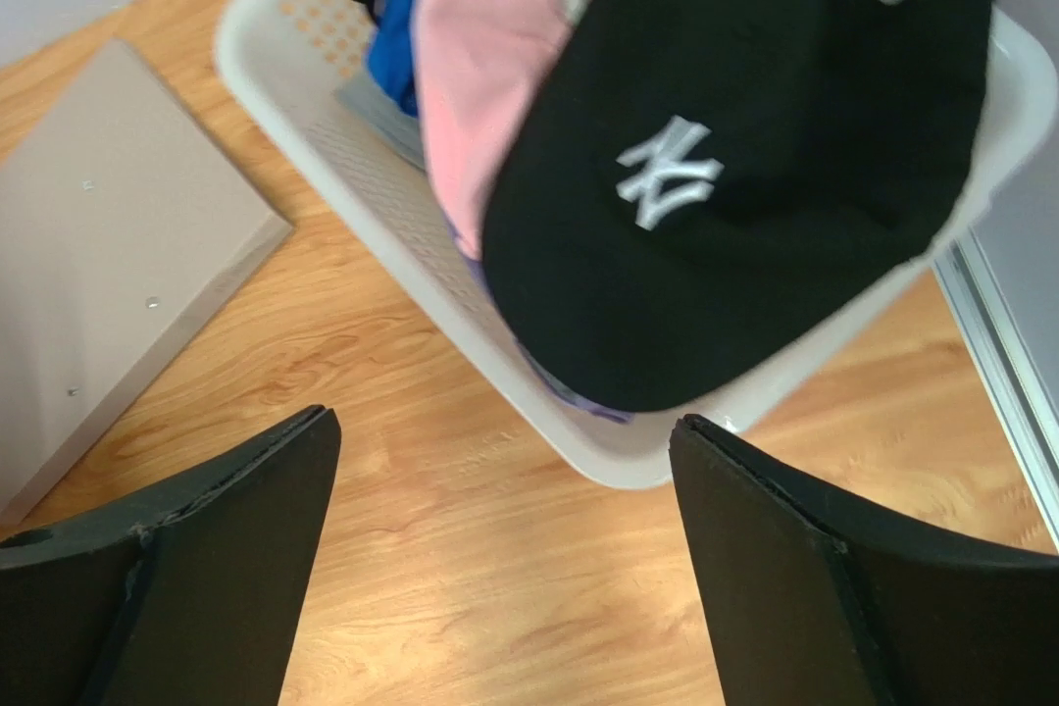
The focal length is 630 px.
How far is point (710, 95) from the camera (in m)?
0.209
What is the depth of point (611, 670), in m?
0.369
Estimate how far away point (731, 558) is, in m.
0.107
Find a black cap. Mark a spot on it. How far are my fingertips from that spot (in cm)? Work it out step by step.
Where the fingertips would meet: pixel (499, 423), depth: about 14.9 cm
Black cap: pixel (737, 191), depth: about 21.4 cm
Forward = object depth - fingertip depth = 21.4 - 14.9 = 6.5 cm
Right of the fingertips: about 8.1 cm
Down from the fingertips: about -7.1 cm
Total distance = sqrt(forward^2 + right^2 + down^2) = sqrt(6.5^2 + 8.1^2 + (-7.1)^2) = 12.6 cm
